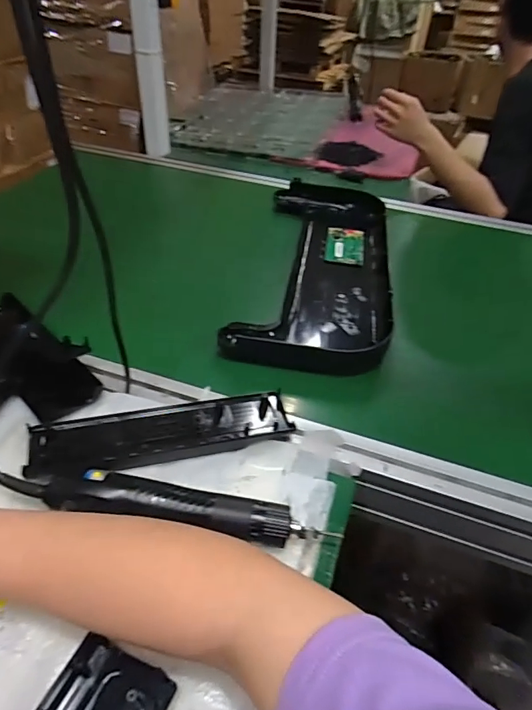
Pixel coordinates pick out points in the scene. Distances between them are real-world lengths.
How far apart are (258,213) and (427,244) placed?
0.388m

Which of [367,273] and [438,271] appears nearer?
[367,273]

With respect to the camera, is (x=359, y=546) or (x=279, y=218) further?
(x=359, y=546)

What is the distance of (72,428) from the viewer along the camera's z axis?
0.444 m

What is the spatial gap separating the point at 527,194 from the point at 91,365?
103.7cm

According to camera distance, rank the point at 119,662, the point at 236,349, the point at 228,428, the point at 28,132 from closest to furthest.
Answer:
1. the point at 119,662
2. the point at 228,428
3. the point at 236,349
4. the point at 28,132

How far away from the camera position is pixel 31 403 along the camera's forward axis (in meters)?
0.467

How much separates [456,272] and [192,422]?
74.8 centimetres

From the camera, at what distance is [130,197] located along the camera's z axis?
1.058 m

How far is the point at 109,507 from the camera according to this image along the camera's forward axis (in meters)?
0.362

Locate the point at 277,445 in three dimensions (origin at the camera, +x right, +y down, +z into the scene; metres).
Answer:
(0.011, 0.088, 0.452)

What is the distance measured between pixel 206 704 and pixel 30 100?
1.503m

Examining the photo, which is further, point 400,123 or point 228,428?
point 400,123

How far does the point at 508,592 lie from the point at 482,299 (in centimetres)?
68.7

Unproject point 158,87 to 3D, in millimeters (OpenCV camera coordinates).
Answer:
(-232, -579, 1001)

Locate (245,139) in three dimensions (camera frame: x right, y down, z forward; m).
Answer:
(-0.051, -0.535, 1.147)

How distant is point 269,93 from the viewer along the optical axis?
155.7cm

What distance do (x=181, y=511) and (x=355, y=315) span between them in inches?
14.79

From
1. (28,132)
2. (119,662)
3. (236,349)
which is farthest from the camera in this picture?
(28,132)

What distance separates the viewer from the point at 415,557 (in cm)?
94.3

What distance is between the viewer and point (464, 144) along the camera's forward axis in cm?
202.8

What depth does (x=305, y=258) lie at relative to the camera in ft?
2.394

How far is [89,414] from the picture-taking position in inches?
18.35
